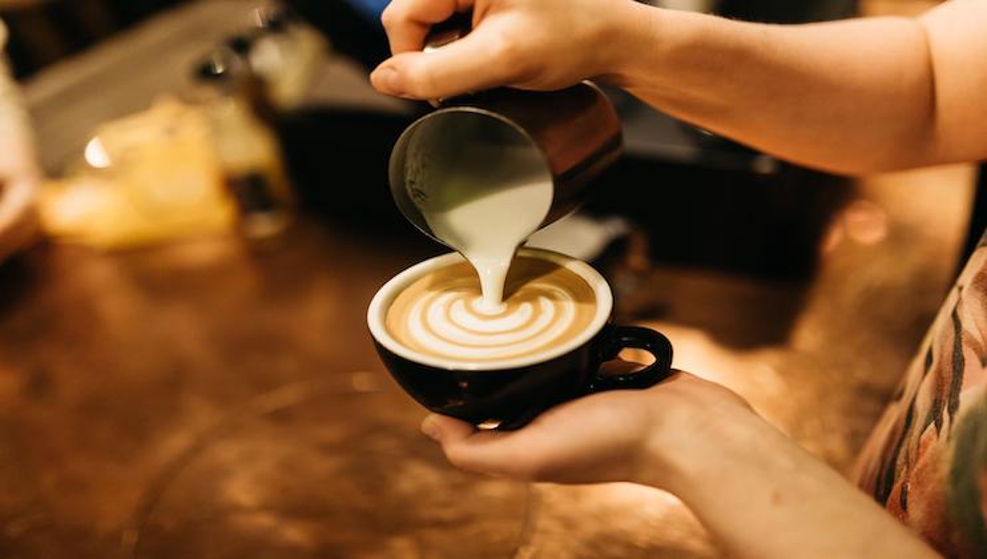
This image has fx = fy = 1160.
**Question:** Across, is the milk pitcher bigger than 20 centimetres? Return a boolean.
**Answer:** false

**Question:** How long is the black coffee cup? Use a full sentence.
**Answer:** Physically, the black coffee cup is about 11.7 centimetres in length.

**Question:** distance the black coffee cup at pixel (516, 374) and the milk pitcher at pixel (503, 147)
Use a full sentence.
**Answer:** Measured point to point, the black coffee cup at pixel (516, 374) and the milk pitcher at pixel (503, 147) are 11.5 centimetres apart.

